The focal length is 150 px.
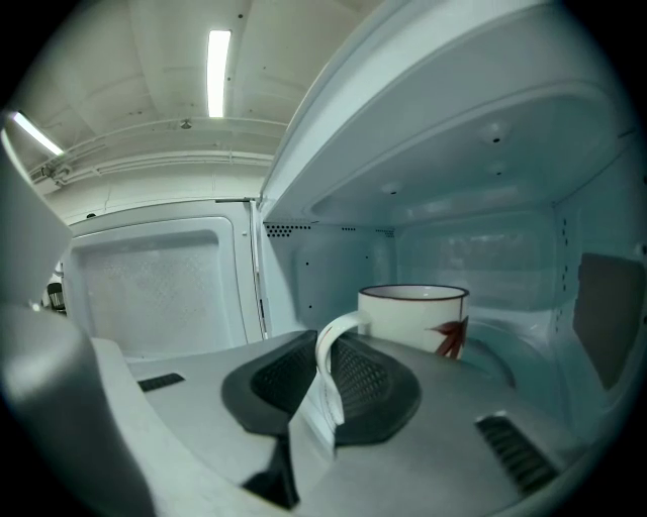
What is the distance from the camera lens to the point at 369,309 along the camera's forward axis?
10.1 centimetres

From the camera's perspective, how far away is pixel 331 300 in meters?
0.224

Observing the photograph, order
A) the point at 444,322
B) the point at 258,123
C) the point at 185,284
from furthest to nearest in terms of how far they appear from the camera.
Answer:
the point at 258,123 → the point at 185,284 → the point at 444,322

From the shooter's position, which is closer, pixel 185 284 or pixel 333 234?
pixel 185 284

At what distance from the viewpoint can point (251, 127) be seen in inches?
81.71

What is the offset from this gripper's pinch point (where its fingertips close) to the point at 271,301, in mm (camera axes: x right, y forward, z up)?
(-56, 68, -1)

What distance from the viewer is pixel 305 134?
0.064 metres

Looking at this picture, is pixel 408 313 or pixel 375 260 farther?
pixel 375 260

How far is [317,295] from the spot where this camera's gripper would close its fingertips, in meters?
0.104

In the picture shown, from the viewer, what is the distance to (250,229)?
0.550 feet

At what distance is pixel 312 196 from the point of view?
4.21 inches

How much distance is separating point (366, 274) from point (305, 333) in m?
0.197

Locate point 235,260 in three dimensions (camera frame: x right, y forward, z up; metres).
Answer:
(-0.102, 0.161, -0.004)

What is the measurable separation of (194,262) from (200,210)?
6.1 centimetres

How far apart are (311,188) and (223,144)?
3.486 meters

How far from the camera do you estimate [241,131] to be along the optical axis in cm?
211.2

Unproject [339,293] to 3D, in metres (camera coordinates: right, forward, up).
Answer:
(0.024, 0.235, -0.058)

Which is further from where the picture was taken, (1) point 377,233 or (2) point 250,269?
(1) point 377,233

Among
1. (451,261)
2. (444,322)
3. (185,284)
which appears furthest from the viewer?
(451,261)

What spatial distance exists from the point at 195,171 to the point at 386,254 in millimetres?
3634

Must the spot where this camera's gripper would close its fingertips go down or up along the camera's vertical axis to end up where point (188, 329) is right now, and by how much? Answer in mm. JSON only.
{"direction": "down", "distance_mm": 38}

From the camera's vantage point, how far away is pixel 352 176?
0.258ft

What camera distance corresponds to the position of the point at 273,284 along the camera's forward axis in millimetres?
175

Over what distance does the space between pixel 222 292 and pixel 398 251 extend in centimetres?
31.4

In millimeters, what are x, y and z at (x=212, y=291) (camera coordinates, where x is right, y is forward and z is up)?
(-132, 156, -42)

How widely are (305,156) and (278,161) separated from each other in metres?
0.051

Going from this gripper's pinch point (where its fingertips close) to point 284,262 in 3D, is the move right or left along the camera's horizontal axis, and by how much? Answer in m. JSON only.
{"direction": "left", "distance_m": 0.040}
